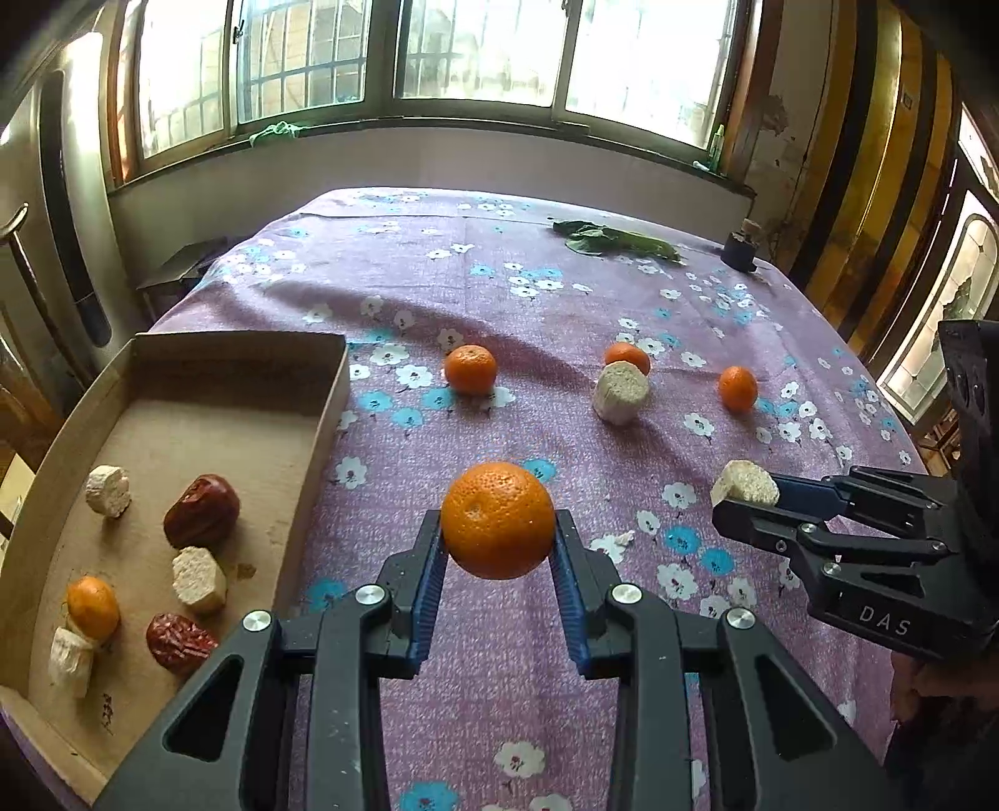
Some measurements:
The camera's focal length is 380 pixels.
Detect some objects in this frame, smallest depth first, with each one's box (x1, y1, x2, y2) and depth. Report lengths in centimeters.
- dried red date: [163, 474, 240, 549], 14.1 cm
- green leaf: [566, 237, 605, 256], 45.8 cm

